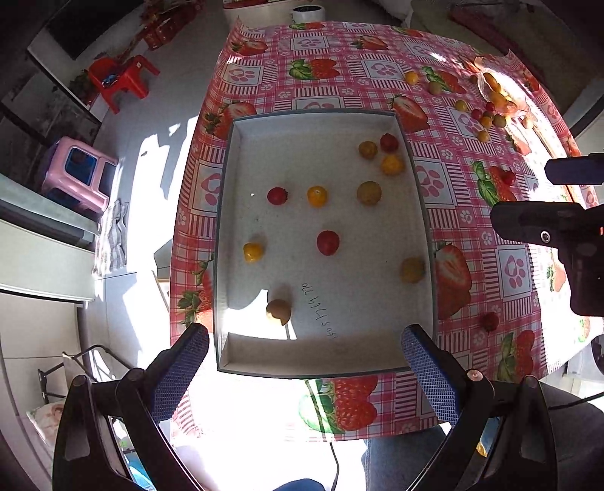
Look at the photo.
I want to know how far the red fruit at pixel [490, 321] is from the camera. Say it as you would aloud.
Eight inches
Estimate the distance between the camera and the shallow white tray at pixel [422, 211]. Say it as you would aloud.
Eight inches
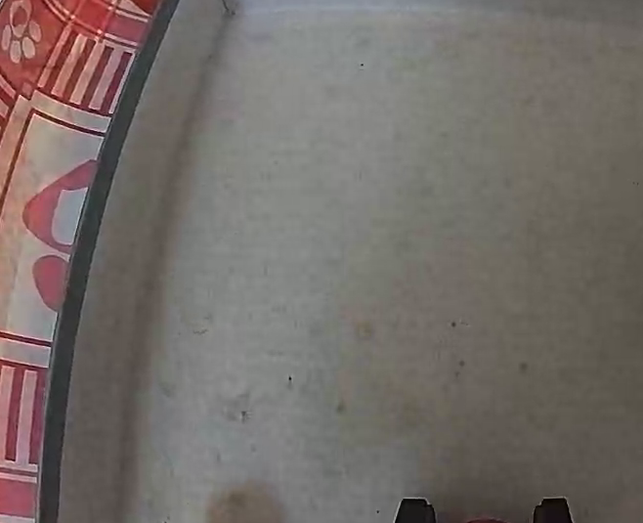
I want to know how far the point at [324, 407] is from the camera. Say it as you would aloud.
Five inches
Estimate the distance between the camera and the point at [619, 410]. Say it as you would aloud.
Five inches
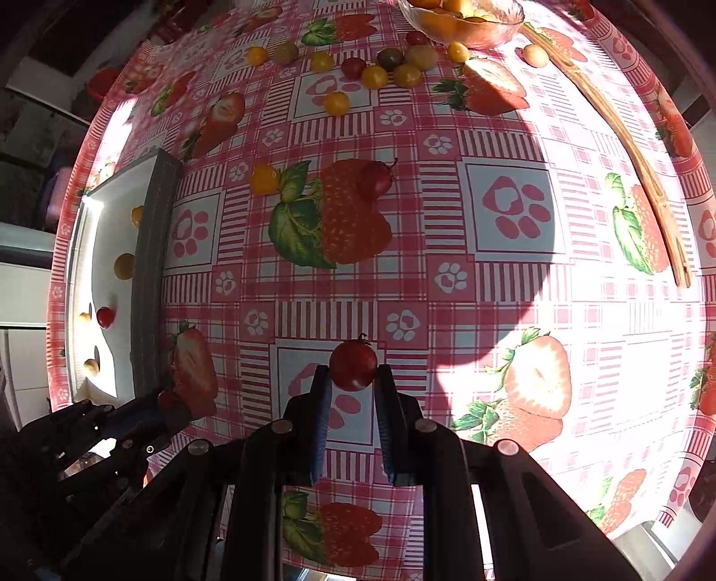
I want to know how far the loose yellow tomato at pixel [263, 178] is from the camera. Say it as you would aloud.
Seven inches
Estimate the distance between the camera and the brighter red tomato at pixel [353, 365]. Say it as you would aloud.
Four inches
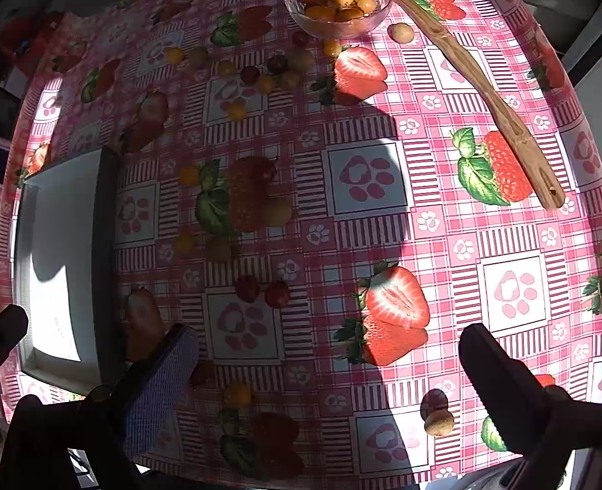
I want to know how far the long wooden fork at pixel [477, 81] is from the camera. Say it as you would aloud.
Ten inches
Estimate the distance between the camera and the longan at pixel [439, 422]. Say it as you would aloud.
Eight inches
